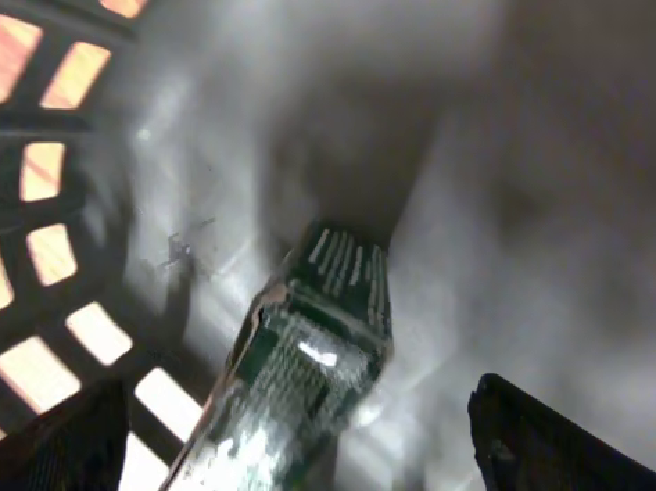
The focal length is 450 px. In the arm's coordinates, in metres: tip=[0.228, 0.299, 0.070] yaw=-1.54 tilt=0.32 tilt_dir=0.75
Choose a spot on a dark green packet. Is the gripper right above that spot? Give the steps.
Dark green packet: at (314, 340)
Where the gripper would land: (291, 401)
Offset right in the picture ≈ 0.006 m
Offset up in the picture ≈ 0.019 m
Picture right, in the arm's axes = (cos(yaw), sin(yaw)) = (cos(-1.54), sin(-1.54)) = (0.031, -1.000)
Picture up, in the arm's axes = (-sin(yaw), cos(yaw)) = (1.000, 0.031)
Move = offset right × picture right + offset up × picture up = 0.006 × (0.031, -1.000) + 0.019 × (1.000, 0.031) = (0.019, -0.005) m
Goal = tip + move = (0.228, 0.299) + (0.019, -0.005) = (0.247, 0.294) m
Length of the move = √(0.019² + (-0.005)²) = 0.01965 m
Lined up (within 0.02 m)? 0.01965 < 0.02, so yes
